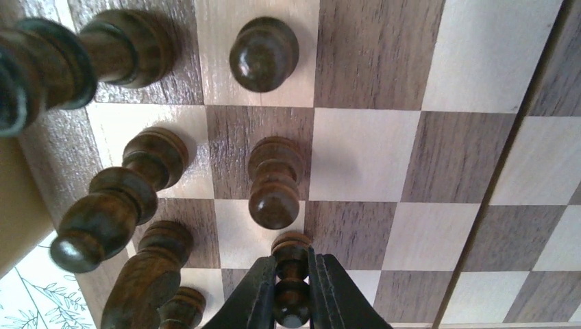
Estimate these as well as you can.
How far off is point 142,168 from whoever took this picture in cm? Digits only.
7
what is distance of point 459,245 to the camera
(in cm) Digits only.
11
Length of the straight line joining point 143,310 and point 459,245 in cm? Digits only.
10
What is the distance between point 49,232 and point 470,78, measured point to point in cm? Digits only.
15
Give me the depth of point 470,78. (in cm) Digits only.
8
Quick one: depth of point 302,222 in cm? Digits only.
10
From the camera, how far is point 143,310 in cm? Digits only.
7
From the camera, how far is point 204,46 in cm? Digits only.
7
